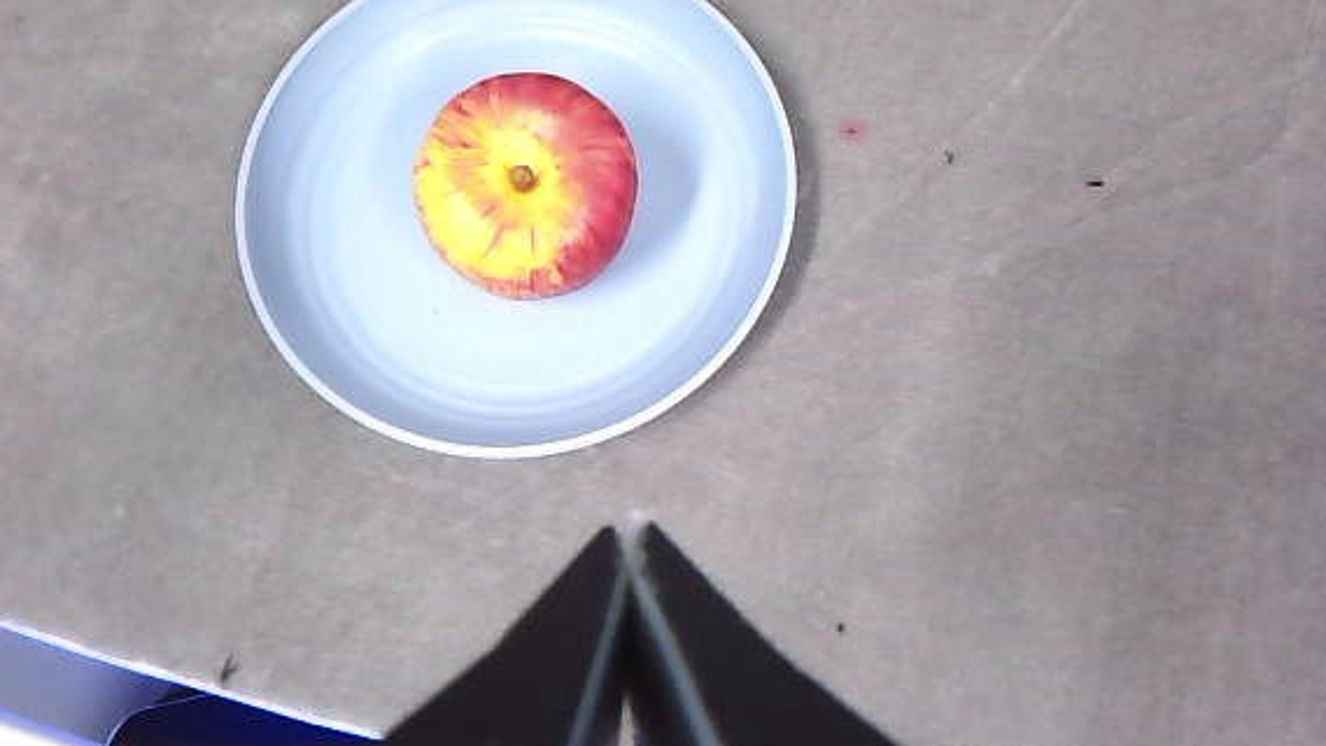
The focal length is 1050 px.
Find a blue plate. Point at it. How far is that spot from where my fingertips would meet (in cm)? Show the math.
Where the fingertips would meet: pixel (632, 551), depth ≈ 13.4 cm
Blue plate: pixel (446, 364), depth ≈ 38.1 cm
Ahead = object depth - fingertip depth = 38.1 - 13.4 = 24.7 cm
Right of the fingertips ≈ -6.8 cm
Down from the fingertips ≈ -2.0 cm
Total distance = √(ahead² + right² + down²) = √(24.7² + (-6.8)² + (-2.0)²) = 25.7 cm
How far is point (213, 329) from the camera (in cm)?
38.9
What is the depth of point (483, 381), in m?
0.38
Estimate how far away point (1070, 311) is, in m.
0.38
